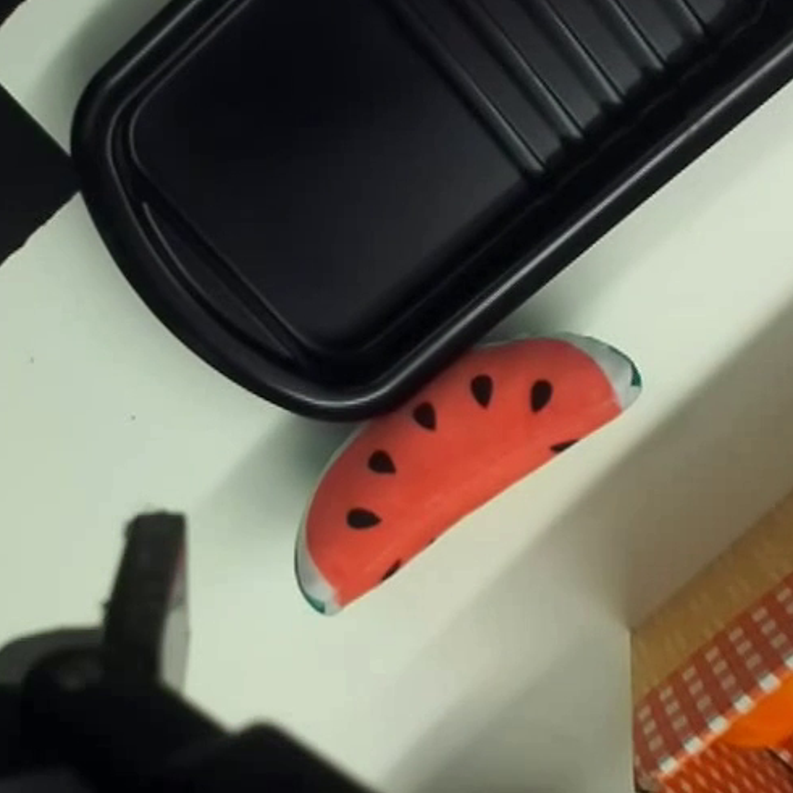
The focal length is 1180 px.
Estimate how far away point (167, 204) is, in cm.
42.1
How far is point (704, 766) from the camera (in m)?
0.430
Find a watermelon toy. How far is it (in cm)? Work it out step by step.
Pixel: (528, 393)
Endpoints: (296, 559), (601, 342)
Size in the image = √((601 - 296)² + (559 - 342)²) = 374 px
True size ≈ 12.7 cm
Distance = focal length · true size / size in the image = 1180 · 12.7 / 374 = 40.1 cm
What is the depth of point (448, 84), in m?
0.409
